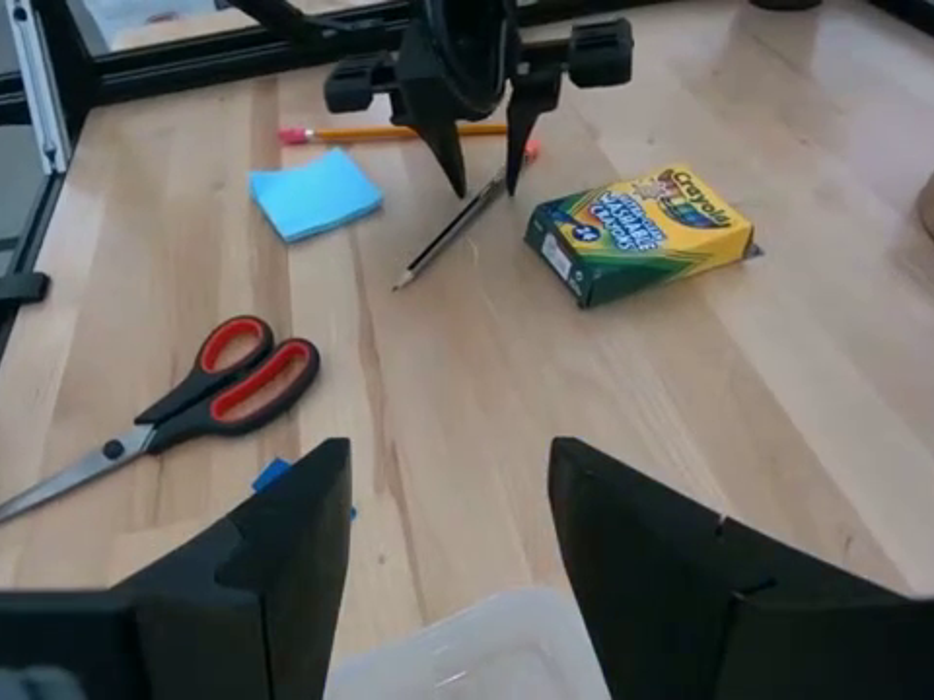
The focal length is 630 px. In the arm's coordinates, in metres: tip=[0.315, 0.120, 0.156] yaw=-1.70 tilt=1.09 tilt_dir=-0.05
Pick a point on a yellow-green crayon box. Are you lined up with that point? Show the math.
Yellow-green crayon box: at (625, 236)
Going straight down, the gripper lands at: (484, 698)
Offset right in the picture ≈ 0.104 m
Offset up in the picture ≈ 0.227 m
Picture right, in the arm's axes = (cos(yaw), sin(yaw)) = (cos(-1.70), sin(-1.70)) = (-0.129, -0.992)
Picture up, in the arm's axes = (-sin(yaw), cos(yaw)) = (0.992, -0.129)
Move = offset right × picture right + offset up × picture up = 0.104 × (-0.129, -0.992) + 0.227 × (0.992, -0.129) = (0.212, -0.132) m
Target = tip + move = (0.315, 0.120) + (0.212, -0.132) = (0.527, -0.012) m
Distance to move = √(0.212² + (-0.132)²) = 0.250 m
Lined up (within 0.02 m)? 0.250 ≥ 0.02, so no
